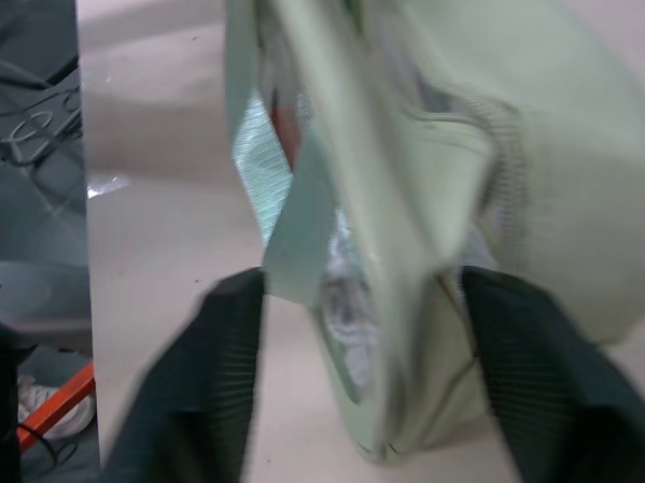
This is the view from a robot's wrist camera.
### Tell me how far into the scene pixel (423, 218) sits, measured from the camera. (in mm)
~88 mm.

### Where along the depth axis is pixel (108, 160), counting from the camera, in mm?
~300 mm.

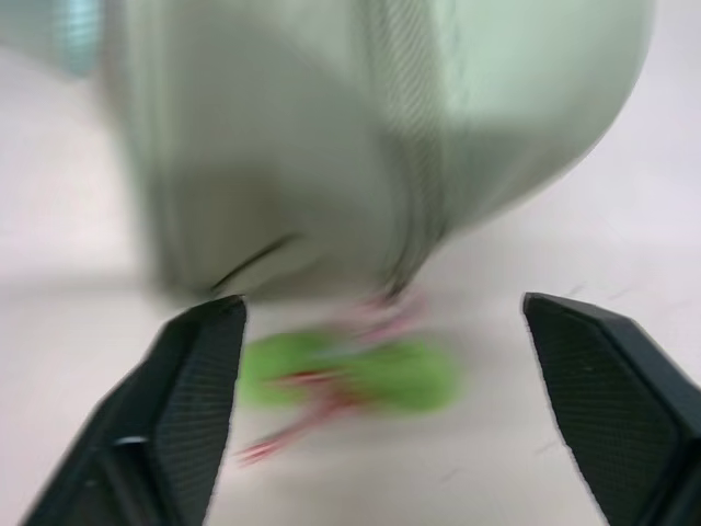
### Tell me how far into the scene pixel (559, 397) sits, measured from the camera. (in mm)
~87 mm.

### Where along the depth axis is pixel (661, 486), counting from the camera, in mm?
~62 mm.

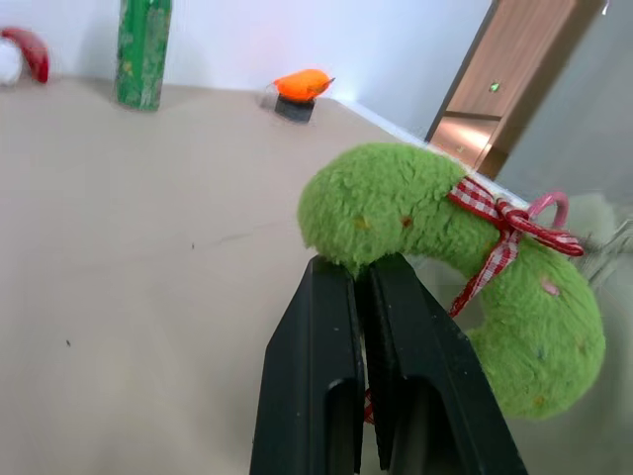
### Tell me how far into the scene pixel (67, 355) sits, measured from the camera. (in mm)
~207 mm.

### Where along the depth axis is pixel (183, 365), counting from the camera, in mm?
~224 mm.

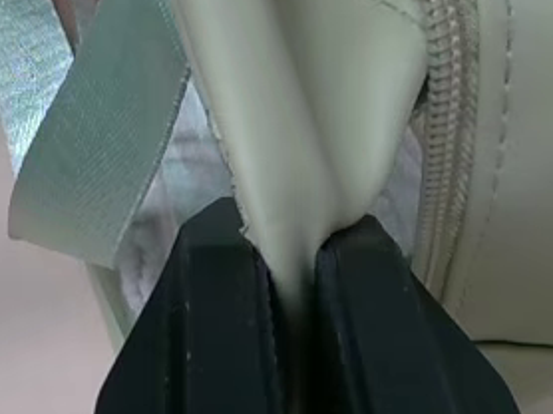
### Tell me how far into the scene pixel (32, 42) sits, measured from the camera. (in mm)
~174 mm.

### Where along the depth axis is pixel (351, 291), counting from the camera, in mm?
~73 mm.

